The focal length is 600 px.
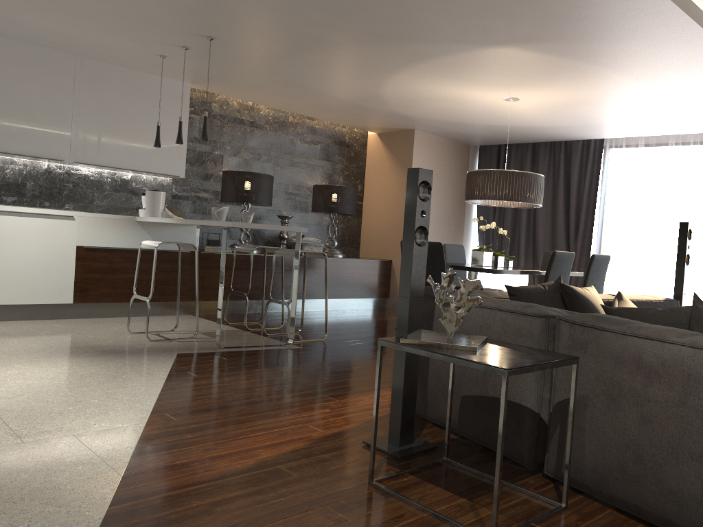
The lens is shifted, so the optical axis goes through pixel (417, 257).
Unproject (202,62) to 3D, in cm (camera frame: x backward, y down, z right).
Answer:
(-571, -185, -203)

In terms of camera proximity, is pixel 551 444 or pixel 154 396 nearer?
pixel 551 444

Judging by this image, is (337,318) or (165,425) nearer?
(165,425)

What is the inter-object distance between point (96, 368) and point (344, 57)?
10.3ft

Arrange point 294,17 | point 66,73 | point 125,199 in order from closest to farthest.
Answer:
1. point 294,17
2. point 66,73
3. point 125,199

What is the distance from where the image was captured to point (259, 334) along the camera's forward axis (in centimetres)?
554

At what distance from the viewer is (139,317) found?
6.02 meters

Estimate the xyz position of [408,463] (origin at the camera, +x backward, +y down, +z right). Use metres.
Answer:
(-2.56, 0.87, -0.04)

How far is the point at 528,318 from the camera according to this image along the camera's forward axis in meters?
2.60

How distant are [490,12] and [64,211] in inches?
163

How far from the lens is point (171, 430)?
275 cm

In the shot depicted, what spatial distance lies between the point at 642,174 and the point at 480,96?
304 centimetres

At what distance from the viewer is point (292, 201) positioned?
804cm

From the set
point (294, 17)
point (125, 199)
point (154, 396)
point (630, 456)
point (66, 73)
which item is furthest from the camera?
point (125, 199)

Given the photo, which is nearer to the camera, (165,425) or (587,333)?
(587,333)

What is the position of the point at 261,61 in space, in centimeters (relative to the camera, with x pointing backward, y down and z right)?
(-554, -180, -143)

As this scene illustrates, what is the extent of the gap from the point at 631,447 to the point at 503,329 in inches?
30.6

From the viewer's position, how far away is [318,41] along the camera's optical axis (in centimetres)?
486

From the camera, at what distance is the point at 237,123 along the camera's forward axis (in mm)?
7399

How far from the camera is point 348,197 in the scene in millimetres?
7932

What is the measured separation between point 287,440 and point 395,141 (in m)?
6.27

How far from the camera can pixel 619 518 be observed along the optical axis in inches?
85.5

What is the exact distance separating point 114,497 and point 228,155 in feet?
19.1
